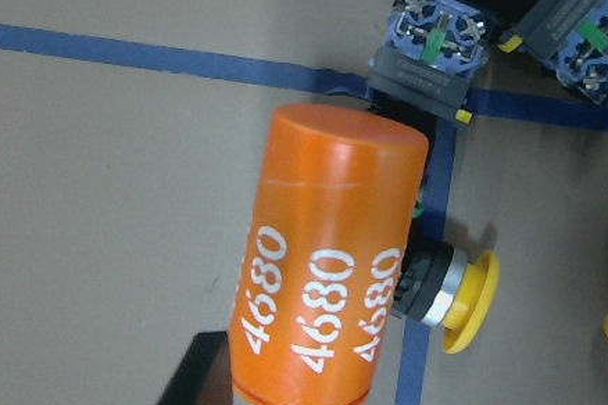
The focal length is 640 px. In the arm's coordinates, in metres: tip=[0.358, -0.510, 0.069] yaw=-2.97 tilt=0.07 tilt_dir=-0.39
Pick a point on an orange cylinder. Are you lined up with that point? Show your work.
Orange cylinder: at (342, 175)
Where the gripper would land: (419, 268)
Gap right in the image ≈ -0.020 m
Gap up in the image ≈ 0.040 m
Image right, in the arm's axes = (cos(yaw), sin(yaw)) = (cos(-2.97), sin(-2.97)) = (-0.985, -0.171)
Image up, in the arm's axes = (-sin(yaw), cos(yaw)) = (0.171, -0.985)
Move = gap right × image right + gap up × image up = -0.020 × (-0.985, -0.171) + 0.040 × (0.171, -0.985) = (0.027, -0.036) m
New position = tip + move = (0.358, -0.510) + (0.027, -0.036) = (0.385, -0.546) m
Distance to move = √(0.027² + (-0.036)²) = 0.045 m
Lined up (within 0.02 m)? 0.045 ≥ 0.02, so no
